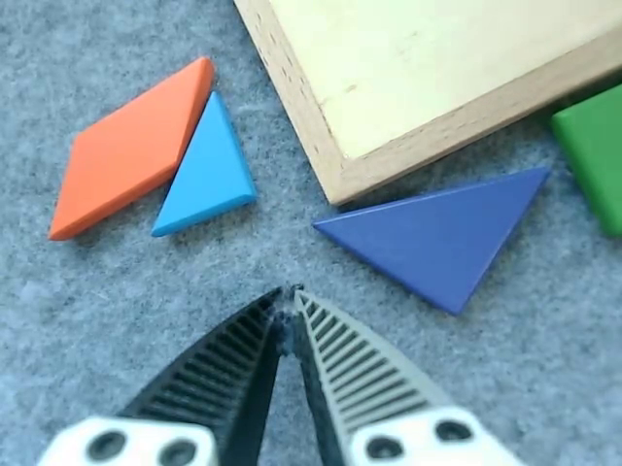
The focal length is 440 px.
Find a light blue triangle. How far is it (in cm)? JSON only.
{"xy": [203, 170], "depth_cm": 13.2}
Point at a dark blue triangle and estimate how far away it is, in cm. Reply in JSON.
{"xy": [443, 233], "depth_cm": 11.9}
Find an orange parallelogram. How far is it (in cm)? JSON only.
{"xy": [131, 150], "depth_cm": 13.6}
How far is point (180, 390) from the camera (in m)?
0.087
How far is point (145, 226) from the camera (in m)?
0.144
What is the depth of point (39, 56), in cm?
15.3
